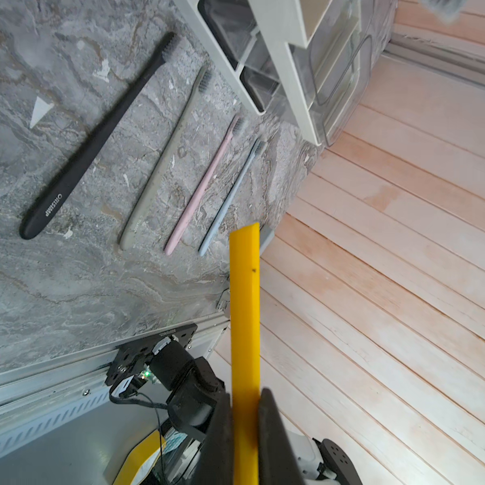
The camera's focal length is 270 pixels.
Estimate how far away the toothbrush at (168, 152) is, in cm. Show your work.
Real span ≈ 17.9 cm
Opposite edges: (122, 248), (208, 70)
Span in pixels = sqrt((208 - 122)^2 + (248 - 70)^2) = 198 px
Depth = focal length * real span / span in pixels = 270 * 17.9 / 198 = 24.4 cm
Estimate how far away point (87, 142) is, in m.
0.200
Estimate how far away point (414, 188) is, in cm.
62.7
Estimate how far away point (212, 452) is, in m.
0.068
